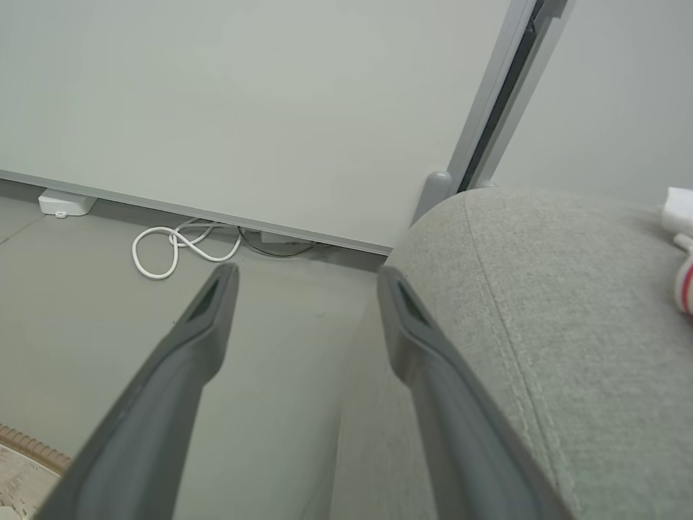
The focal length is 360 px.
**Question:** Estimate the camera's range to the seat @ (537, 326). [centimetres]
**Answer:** 16.4 cm.

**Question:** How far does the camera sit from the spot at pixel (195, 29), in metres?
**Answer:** 0.477 m.

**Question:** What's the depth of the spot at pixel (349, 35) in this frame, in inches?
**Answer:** 18.8 in.

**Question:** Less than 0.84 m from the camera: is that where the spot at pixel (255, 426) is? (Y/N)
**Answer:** Y.

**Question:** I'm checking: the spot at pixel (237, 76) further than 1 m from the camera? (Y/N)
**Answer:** N.

